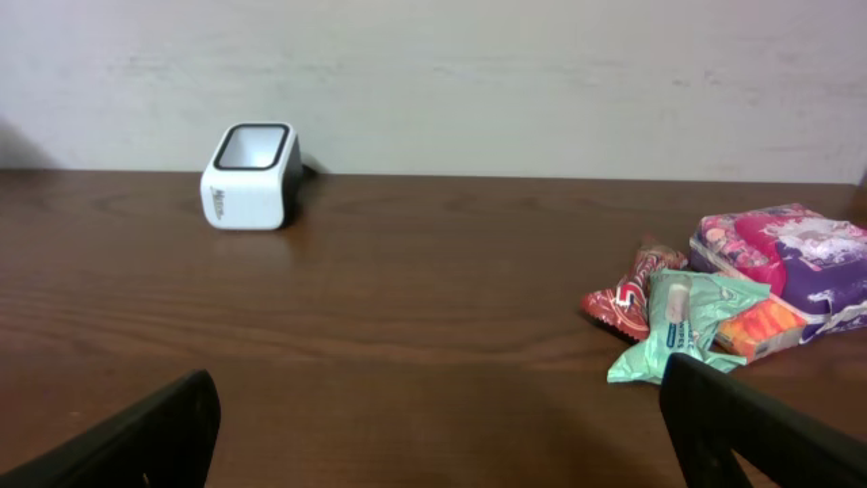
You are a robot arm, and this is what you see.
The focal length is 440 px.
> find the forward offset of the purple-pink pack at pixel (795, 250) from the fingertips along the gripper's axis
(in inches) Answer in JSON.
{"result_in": 9.4}
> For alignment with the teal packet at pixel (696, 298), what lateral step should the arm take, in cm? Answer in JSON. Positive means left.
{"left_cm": -19.5}
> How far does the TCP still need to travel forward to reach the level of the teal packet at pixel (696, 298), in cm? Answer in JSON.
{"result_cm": 20.4}
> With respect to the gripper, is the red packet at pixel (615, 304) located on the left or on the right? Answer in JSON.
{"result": "right"}
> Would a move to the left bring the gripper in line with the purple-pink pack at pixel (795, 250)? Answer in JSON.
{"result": false}
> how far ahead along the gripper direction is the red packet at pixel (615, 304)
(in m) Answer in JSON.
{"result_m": 0.204}
